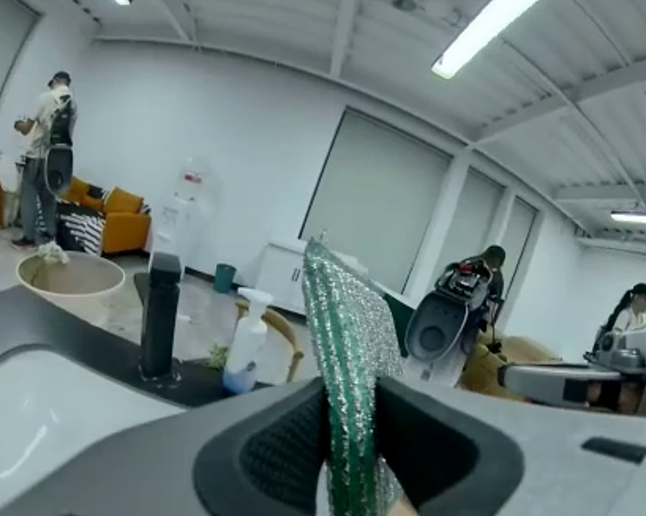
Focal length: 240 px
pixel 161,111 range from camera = 2.45 m
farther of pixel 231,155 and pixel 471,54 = Pixel 231,155
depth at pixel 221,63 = 2.43 m
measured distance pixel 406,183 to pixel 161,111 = 3.27 m
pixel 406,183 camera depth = 2.97 m
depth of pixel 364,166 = 2.90 m
